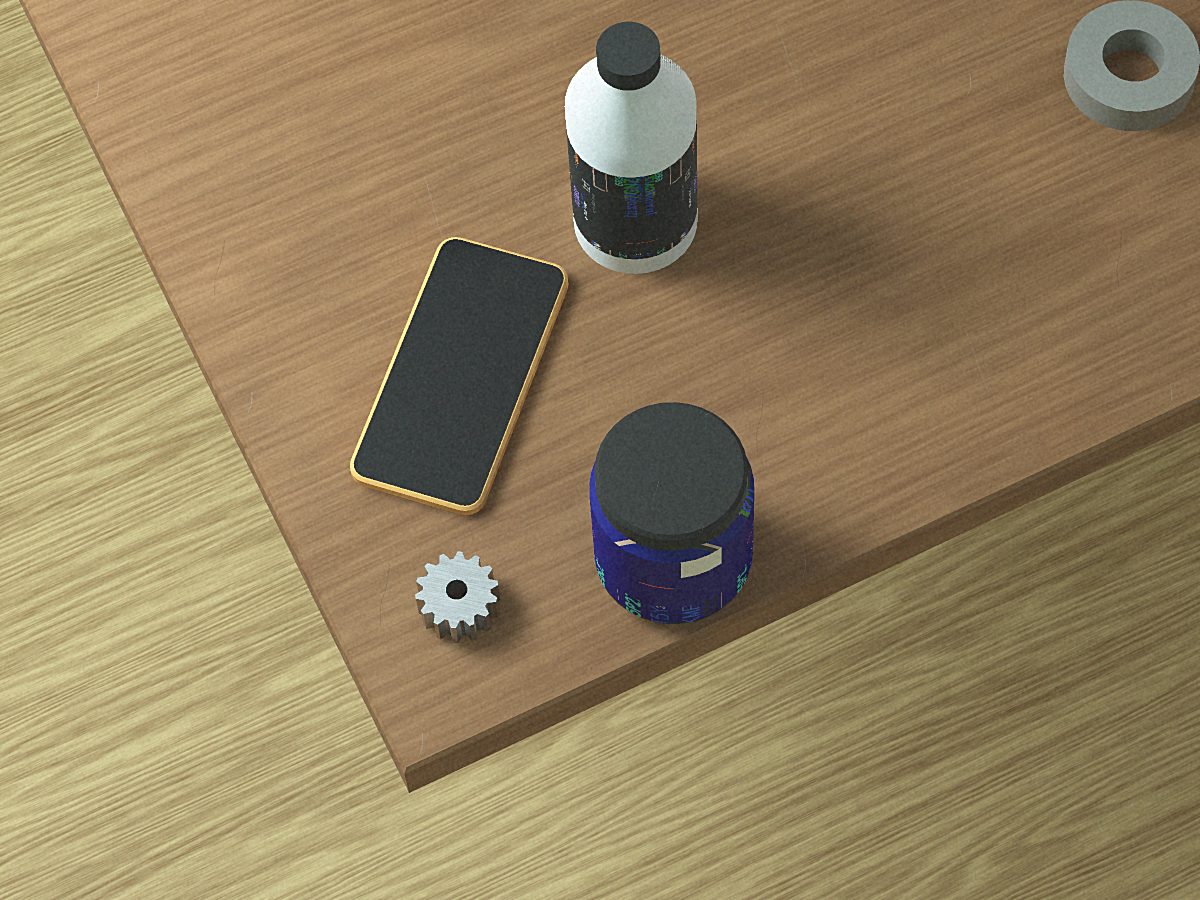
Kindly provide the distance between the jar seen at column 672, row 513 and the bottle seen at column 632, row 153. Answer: 0.18 m
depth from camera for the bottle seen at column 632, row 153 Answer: 1.53 m
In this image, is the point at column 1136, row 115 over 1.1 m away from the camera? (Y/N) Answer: Y
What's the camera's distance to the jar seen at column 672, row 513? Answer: 1.46 m
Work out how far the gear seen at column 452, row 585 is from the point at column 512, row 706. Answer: 0.07 m
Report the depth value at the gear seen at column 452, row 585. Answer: 1.54 m
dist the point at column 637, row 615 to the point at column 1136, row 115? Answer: 0.37 m
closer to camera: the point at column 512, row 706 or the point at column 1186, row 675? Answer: the point at column 512, row 706
